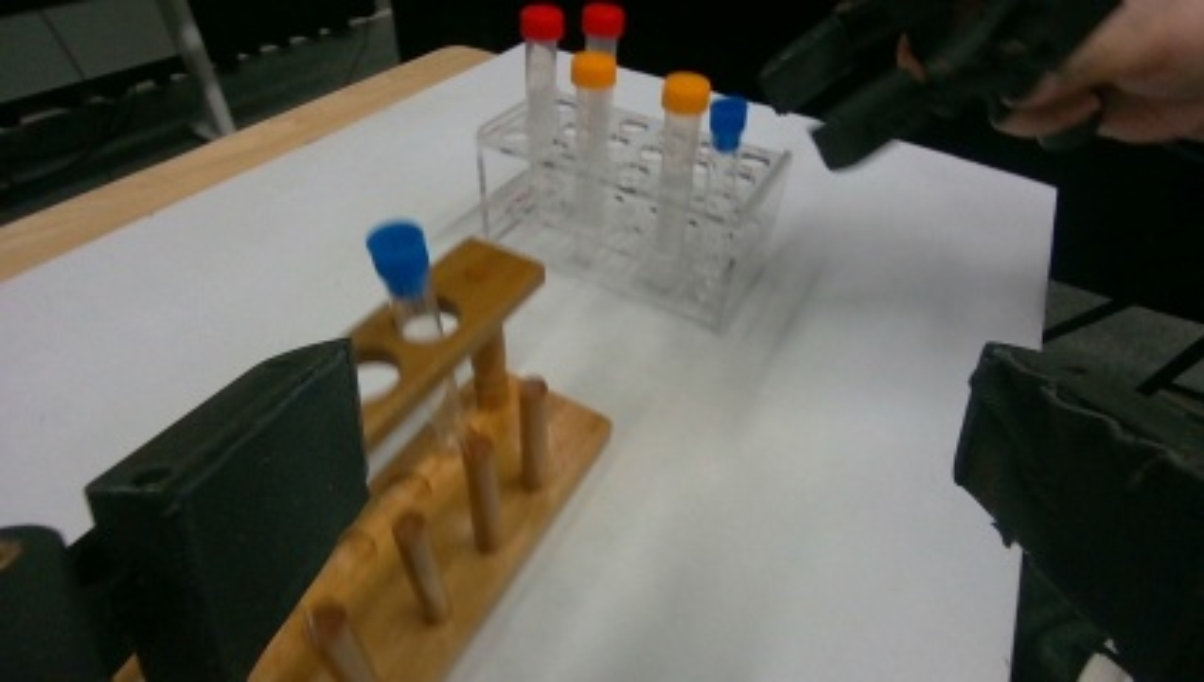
Need the blue cap at pixel (396,240)'s length. Tell me briefly.
That's around 2.2 centimeters.

Give the depth of the blue cap at pixel (396,240) relative to the camera. Tell me briefly.
Maybe 17.5 centimeters.

I'd like to know the width of the blue cap at pixel (396,240). Tell me briefly.
1.5 centimeters, roughly.

